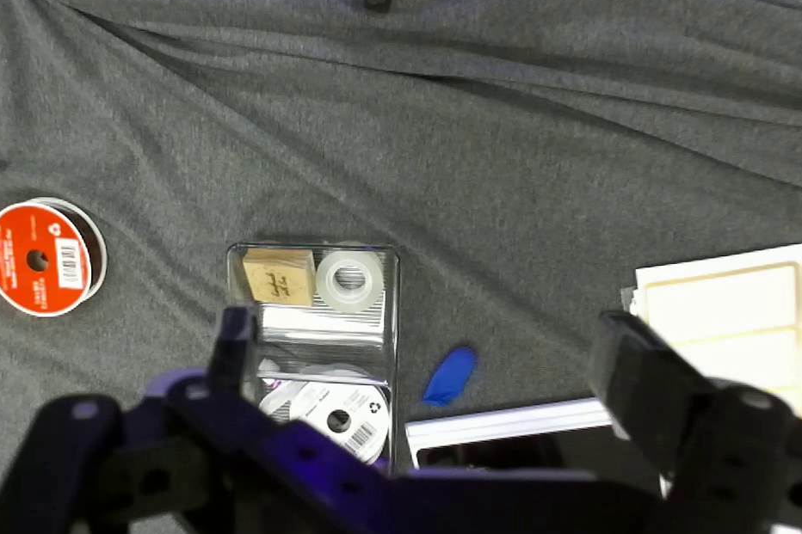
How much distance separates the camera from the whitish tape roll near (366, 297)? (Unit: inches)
19.9 in
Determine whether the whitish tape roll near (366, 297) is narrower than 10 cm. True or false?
true
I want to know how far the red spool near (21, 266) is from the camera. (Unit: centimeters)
53.9 cm
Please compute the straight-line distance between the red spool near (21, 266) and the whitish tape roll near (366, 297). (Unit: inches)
11.6 in
